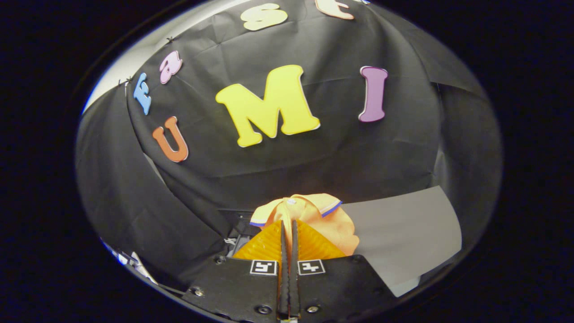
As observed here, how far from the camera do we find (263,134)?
582 millimetres

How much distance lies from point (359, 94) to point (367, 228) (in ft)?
1.74

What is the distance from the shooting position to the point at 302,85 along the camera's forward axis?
45.6cm

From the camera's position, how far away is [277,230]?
115 millimetres

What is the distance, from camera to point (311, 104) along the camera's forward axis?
1.641 feet

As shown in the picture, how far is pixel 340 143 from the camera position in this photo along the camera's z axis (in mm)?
594

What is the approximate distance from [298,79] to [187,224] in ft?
4.39

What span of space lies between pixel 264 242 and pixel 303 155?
55.3 centimetres

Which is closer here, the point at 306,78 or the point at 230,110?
the point at 306,78

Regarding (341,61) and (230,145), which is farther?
(230,145)

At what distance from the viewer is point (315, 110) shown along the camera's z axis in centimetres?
51.4

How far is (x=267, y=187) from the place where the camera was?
2.467 feet

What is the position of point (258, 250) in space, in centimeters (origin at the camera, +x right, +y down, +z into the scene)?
(-2.3, 7.0, 8.2)

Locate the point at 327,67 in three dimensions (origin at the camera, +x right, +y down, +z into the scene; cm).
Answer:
(13.4, -40.6, 40.3)

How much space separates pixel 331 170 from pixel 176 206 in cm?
111.4

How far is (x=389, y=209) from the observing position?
280 millimetres

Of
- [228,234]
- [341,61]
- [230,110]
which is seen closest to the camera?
[341,61]

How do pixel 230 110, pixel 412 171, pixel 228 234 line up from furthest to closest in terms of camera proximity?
pixel 228 234, pixel 412 171, pixel 230 110

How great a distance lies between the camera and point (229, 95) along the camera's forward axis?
0.48 meters

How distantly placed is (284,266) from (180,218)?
121.3cm

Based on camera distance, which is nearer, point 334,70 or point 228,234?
point 334,70

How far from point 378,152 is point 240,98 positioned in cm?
67.2

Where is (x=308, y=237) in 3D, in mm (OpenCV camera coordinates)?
(14, 69, 103)
